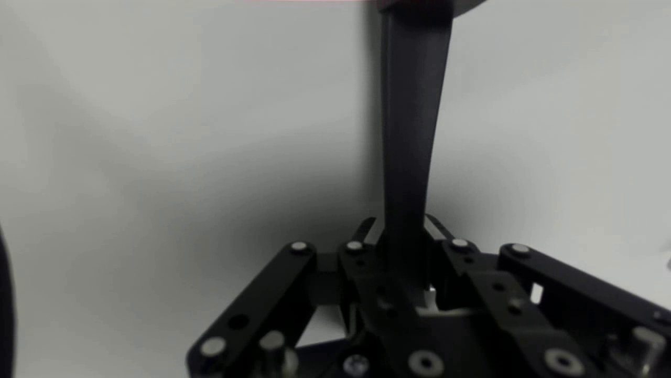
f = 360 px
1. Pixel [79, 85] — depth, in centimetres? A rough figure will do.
Approximately 18 centimeters.
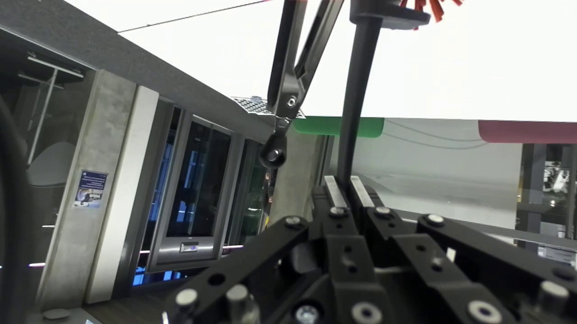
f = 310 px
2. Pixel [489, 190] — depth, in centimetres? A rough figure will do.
Approximately 172 centimeters.
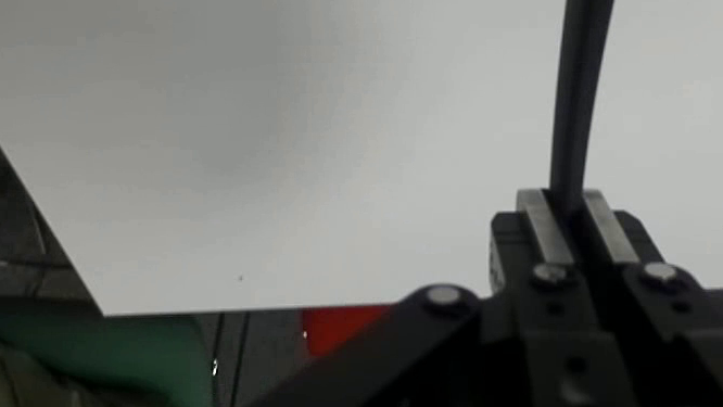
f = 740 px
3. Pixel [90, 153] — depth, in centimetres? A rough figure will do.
Approximately 51 centimeters.
